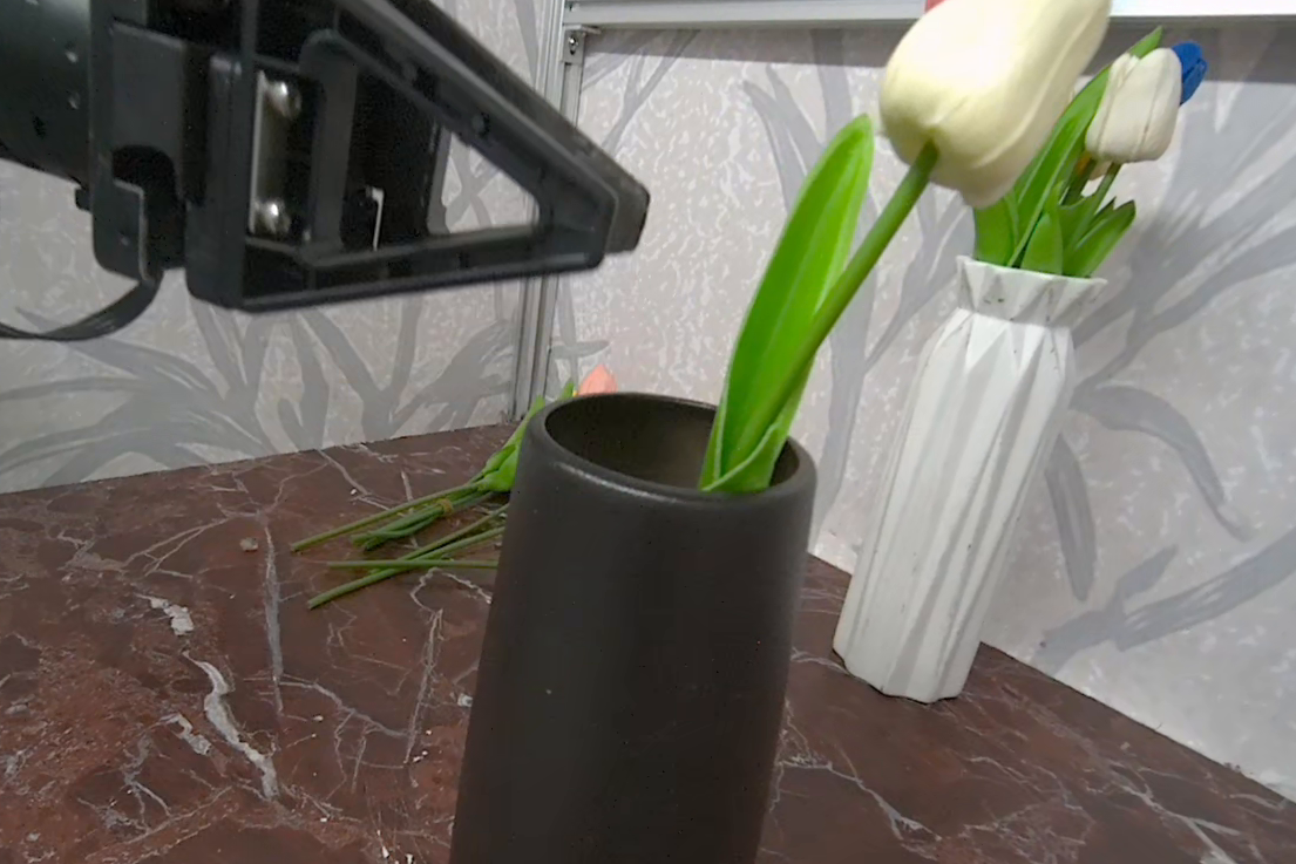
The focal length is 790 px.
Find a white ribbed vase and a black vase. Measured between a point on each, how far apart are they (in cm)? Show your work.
White ribbed vase: pixel (982, 419), depth ≈ 42.8 cm
Black vase: pixel (646, 590), depth ≈ 17.0 cm
Offset in the image plane ≈ 22.8 cm
Depth offset = 42.8 - 17.0 = 25.8 cm
Straight-line distance = √(offset in the image plane² + depth offset²) = √(22.8² + 25.8²) = 34.4 cm
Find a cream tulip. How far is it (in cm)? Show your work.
Position in the image: (982, 67)
Opposite edges: (930, 10), (1069, 100)
Size in the image = √((1069 - 930)² + (100 - 10)²) = 166 px
Real size ≈ 3.1 cm
Depth = focal length × real size / size in the image = 790 × 3.1 / 166 = 14.8 cm
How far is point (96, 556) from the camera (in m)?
0.53
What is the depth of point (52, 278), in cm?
64.1
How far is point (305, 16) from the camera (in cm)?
15.2
